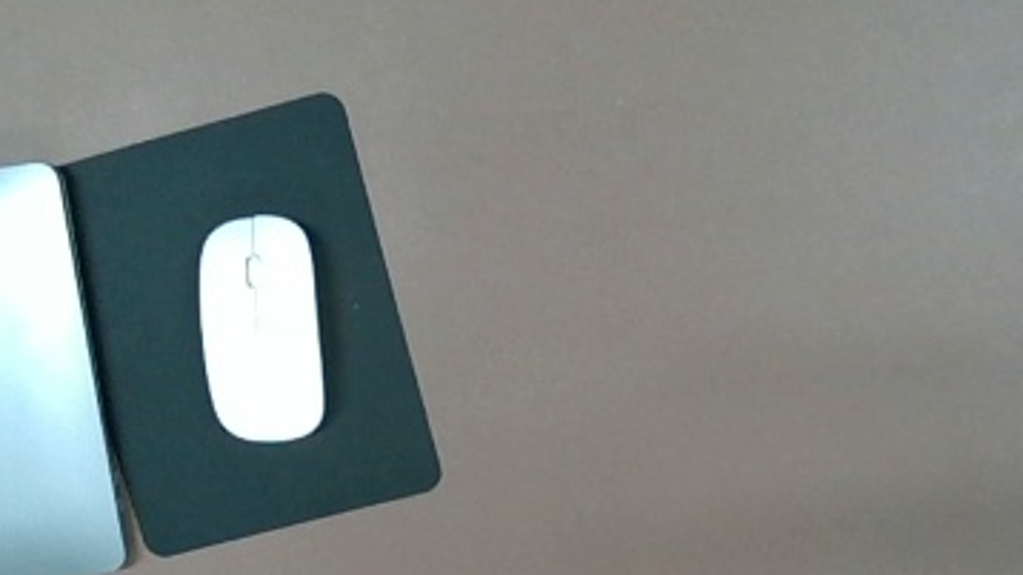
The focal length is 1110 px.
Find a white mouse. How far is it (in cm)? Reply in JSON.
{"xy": [258, 298], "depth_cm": 54.7}
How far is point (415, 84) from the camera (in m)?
0.55
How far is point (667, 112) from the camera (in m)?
0.55
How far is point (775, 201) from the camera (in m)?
0.56
